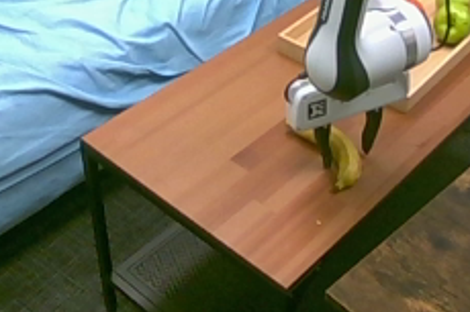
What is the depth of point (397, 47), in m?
1.045
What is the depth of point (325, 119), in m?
1.225
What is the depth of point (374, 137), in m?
1.296
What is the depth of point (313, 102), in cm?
120.3
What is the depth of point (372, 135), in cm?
129.2
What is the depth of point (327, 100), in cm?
121.3
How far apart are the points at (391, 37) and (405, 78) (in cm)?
21.4
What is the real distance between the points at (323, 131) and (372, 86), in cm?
23.8
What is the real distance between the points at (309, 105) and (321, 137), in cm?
7.8
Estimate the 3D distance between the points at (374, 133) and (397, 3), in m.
0.283
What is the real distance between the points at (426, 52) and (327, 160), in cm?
28.1
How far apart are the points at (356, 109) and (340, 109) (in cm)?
3.0
